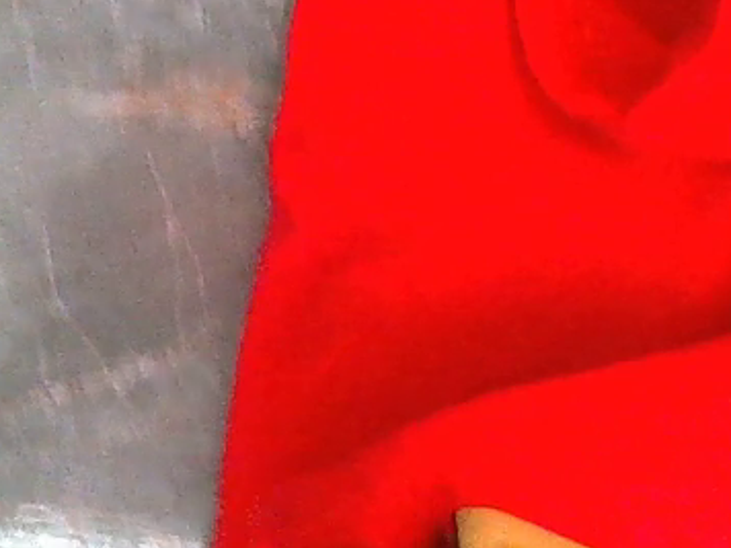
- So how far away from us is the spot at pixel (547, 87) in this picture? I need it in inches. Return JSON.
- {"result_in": 5.5}
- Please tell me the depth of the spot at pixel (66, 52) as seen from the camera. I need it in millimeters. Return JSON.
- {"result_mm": 138}
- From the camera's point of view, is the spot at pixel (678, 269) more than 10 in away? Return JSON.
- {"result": false}
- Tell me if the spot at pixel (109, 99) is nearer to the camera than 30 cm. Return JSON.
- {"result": true}
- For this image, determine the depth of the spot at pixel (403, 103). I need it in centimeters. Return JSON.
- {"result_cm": 13.9}
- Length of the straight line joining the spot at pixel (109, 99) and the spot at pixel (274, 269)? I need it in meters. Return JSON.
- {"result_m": 0.041}
